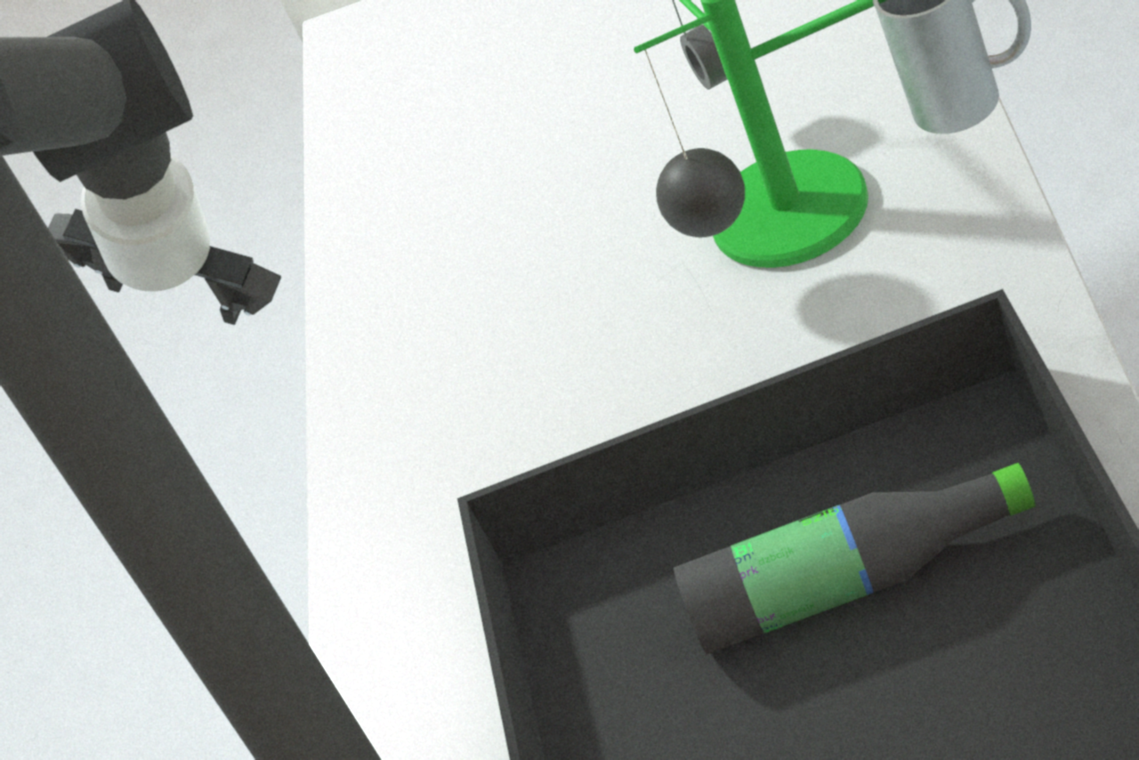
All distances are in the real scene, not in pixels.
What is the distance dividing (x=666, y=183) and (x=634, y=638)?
342 millimetres

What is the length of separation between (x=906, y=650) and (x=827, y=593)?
0.061 meters

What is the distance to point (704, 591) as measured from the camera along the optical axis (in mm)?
1248

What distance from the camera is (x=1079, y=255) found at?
2.602 m

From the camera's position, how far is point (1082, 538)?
1.250m

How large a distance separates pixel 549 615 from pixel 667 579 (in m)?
0.086

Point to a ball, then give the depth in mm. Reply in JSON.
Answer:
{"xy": [700, 192], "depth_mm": 1424}

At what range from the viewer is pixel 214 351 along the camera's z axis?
3.076 m

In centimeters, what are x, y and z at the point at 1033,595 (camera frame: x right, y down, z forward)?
(29.3, 13.6, 123.3)

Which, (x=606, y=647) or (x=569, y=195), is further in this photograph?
(x=569, y=195)

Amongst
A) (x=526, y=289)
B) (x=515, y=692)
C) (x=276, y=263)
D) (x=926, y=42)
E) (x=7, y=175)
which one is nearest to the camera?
(x=7, y=175)

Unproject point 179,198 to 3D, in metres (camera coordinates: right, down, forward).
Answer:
(-0.230, -0.107, 1.152)

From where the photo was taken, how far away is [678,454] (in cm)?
136.1

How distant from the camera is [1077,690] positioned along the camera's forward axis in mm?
1176

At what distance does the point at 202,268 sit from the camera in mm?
1205

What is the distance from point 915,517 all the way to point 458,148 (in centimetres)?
68.9

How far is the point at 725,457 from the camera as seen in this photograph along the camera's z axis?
1372 millimetres

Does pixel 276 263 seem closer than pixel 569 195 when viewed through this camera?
No
